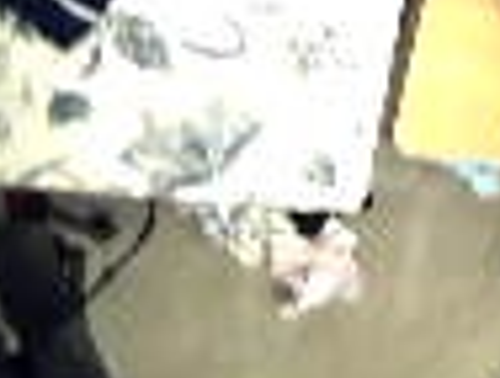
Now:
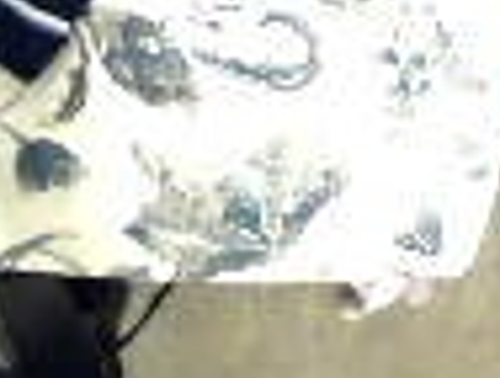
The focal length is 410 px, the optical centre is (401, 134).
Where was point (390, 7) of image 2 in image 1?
[293, 13]
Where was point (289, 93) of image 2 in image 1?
[226, 65]
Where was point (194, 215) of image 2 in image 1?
[166, 146]
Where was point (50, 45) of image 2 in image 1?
[80, 26]
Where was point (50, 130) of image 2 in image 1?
[77, 85]
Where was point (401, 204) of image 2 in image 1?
[304, 147]
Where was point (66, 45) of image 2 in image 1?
[90, 28]
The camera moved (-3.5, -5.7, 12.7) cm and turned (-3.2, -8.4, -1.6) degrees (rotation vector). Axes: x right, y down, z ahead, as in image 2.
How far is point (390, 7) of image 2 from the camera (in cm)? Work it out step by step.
In image 1: (293, 13)
Lens distortion: too large to triangulate
Depth by eye ~ 22.2 cm
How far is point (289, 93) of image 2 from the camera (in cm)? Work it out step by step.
In image 1: (226, 65)
Lens distortion: too large to triangulate
Depth by eye ~ 21.1 cm
